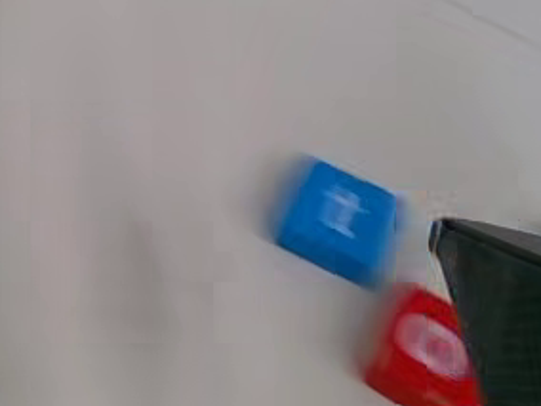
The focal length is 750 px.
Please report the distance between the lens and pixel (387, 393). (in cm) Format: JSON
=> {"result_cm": 19.3}
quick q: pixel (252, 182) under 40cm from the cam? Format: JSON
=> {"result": true}
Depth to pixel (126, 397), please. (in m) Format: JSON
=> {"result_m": 0.175}
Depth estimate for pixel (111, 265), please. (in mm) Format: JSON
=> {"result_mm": 196}
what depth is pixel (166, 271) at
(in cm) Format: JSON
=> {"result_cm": 20.0}
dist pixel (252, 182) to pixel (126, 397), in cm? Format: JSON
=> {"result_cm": 8.1}
